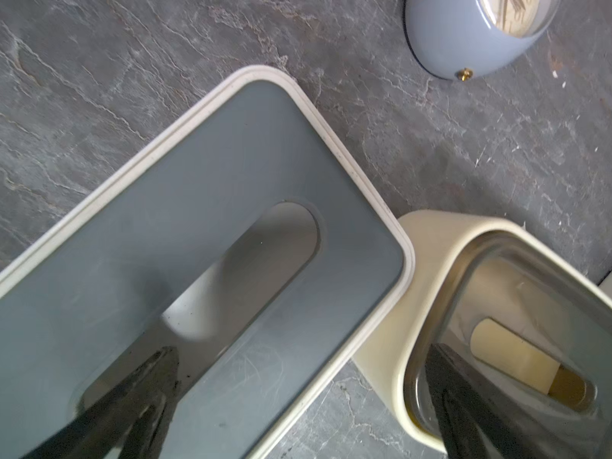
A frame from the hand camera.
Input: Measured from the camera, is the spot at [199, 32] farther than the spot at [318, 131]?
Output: Yep.
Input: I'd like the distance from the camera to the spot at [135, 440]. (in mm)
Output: 78 mm.
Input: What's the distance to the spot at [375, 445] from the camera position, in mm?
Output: 210 mm.
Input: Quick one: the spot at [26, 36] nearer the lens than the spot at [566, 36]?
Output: Yep.
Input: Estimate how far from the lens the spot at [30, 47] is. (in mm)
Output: 131 mm.
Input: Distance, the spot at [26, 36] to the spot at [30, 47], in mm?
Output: 5 mm.
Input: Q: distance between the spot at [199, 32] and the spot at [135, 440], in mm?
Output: 186 mm.
